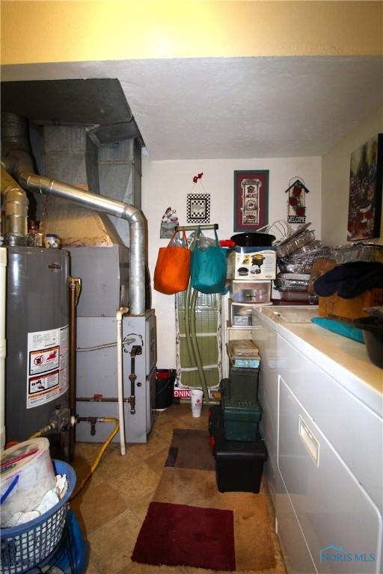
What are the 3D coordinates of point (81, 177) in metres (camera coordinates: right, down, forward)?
(-1.01, -1.00, 2.07)

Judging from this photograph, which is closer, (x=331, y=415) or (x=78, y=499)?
(x=331, y=415)

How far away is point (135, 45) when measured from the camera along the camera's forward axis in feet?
4.06

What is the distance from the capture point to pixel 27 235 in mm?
1429

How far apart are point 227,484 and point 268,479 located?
0.26 metres

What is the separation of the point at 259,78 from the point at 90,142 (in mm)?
1617

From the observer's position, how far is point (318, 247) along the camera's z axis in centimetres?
219

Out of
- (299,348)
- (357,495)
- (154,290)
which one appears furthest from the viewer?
(154,290)

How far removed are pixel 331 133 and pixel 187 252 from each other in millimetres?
1653

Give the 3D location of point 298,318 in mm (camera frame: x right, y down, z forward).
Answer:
(643, 186, 1358)

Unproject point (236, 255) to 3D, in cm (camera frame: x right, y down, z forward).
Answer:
(42, -29, 209)

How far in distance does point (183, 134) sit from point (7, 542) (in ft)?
8.44

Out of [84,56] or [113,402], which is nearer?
[84,56]

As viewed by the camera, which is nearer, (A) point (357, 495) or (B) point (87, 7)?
(A) point (357, 495)

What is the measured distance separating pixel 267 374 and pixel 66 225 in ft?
6.40

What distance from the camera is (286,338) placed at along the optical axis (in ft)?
3.47

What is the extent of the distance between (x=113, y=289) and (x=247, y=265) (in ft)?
3.95

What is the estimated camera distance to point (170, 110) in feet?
5.65

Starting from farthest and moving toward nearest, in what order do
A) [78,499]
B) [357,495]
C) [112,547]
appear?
[78,499], [112,547], [357,495]

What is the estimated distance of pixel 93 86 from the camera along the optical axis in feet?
5.08

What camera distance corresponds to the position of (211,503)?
1.37 meters

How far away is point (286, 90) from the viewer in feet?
4.96

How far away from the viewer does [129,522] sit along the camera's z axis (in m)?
1.26
